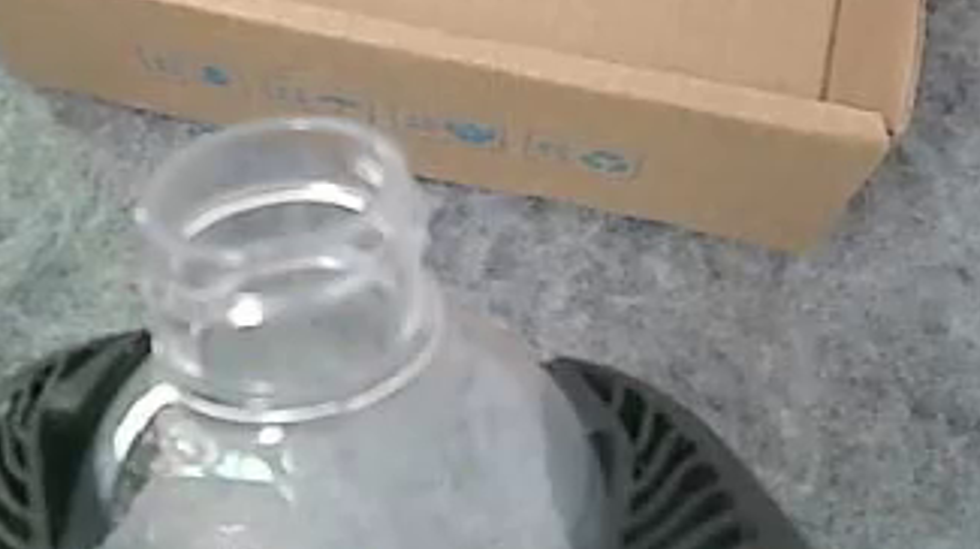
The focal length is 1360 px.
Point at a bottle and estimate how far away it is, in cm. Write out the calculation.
Location: (336, 514)
Edges: (73, 502), (598, 502)
Size in the image = 598 - 73 = 525 px
True size ≈ 4.5 cm
Distance from the camera = focal length * true size / size in the image = 1360 * 4.5 / 525 = 11.7 cm
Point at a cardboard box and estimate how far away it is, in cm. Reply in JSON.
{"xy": [496, 46], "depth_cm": 21.3}
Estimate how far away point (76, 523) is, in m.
0.116
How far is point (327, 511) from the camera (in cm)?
11.0
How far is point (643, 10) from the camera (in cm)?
27.2
